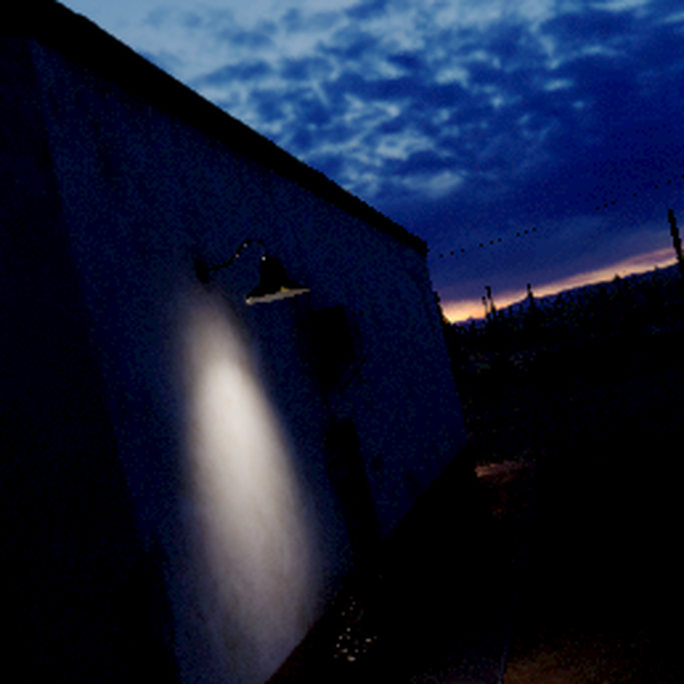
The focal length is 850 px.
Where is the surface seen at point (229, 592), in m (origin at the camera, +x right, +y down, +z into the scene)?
(-0.70, 1.58, 5.58)

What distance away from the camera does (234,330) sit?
6.72 metres

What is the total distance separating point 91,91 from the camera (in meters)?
5.45

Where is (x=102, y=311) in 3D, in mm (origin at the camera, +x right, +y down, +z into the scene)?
(-1291, -168, 4952)

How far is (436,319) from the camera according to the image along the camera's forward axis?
56.7 feet

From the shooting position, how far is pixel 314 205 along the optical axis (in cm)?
994

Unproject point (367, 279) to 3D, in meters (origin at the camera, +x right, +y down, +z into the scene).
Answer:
(0.35, -0.86, 11.77)

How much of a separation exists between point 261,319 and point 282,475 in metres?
1.33

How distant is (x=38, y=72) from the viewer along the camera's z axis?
16.2 ft

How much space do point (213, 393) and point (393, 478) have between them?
4.87 m

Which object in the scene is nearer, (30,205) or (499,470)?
(30,205)

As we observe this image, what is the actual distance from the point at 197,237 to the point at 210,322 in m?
0.65

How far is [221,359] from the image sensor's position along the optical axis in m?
6.35

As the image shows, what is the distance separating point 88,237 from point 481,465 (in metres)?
15.7

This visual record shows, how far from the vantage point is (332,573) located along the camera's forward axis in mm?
7534

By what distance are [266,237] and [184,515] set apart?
3385 mm

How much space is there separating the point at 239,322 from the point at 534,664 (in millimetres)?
3652

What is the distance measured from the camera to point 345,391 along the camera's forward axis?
30.7ft

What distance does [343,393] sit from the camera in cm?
923
